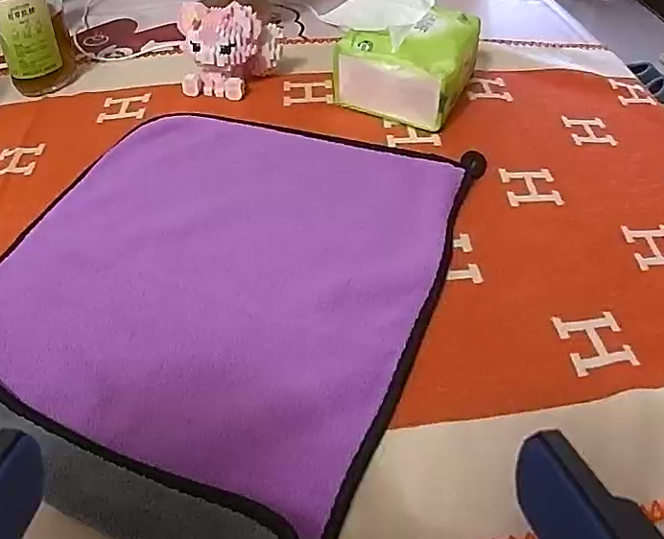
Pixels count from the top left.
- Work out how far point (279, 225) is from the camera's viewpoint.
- 0.399 meters
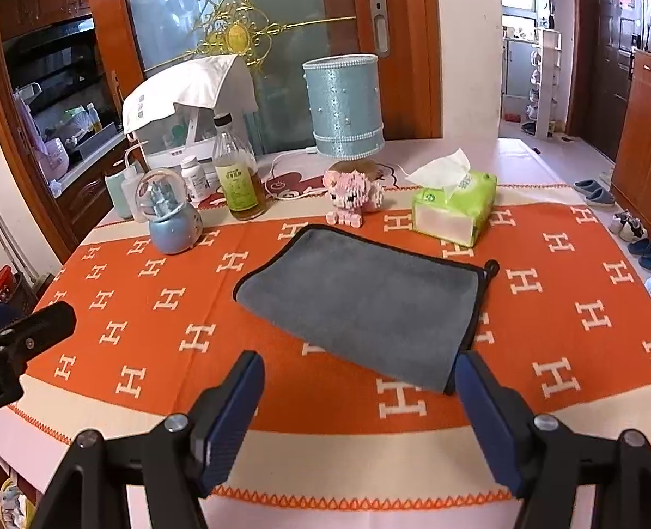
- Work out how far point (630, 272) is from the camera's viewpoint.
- 0.347 meters
